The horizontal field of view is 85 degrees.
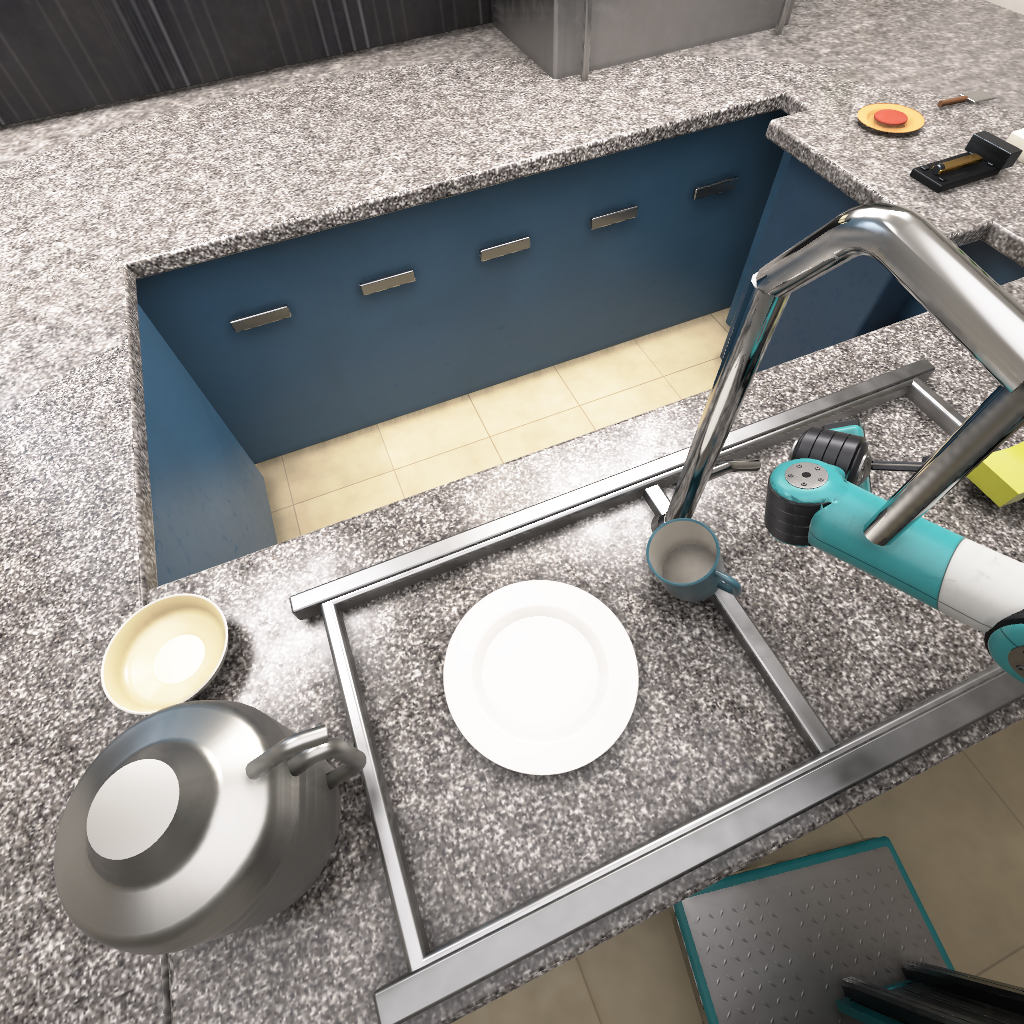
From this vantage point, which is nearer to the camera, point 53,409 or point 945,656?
point 945,656

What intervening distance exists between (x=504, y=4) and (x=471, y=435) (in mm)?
1552

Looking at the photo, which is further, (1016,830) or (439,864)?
(1016,830)

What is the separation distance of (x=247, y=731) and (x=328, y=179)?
157.5 cm

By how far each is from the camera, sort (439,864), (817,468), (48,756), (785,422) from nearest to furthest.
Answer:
(817,468) → (439,864) → (48,756) → (785,422)

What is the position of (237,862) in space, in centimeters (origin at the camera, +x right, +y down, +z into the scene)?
(-25.3, 32.2, 51.0)

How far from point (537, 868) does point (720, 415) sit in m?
0.600

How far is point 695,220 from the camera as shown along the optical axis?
2.097 m

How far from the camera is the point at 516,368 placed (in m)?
2.345

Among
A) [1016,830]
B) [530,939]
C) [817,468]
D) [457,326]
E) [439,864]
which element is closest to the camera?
[817,468]

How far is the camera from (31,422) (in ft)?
3.702

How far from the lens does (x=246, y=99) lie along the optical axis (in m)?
1.892

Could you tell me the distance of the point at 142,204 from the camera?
155.9 centimetres

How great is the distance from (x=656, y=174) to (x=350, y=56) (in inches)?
48.23

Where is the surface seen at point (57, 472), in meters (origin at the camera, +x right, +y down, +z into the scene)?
(-0.865, -0.075, 1.056)

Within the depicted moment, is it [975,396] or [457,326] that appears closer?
[975,396]

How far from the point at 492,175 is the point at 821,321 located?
1.154m

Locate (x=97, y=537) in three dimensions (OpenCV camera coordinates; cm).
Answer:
(-72.8, 4.5, 97.3)

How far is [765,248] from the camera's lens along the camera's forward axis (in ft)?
6.381

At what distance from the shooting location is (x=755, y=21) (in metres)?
1.973

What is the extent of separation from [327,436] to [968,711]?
2094 mm

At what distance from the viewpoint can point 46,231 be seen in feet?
4.941

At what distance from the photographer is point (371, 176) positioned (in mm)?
1586
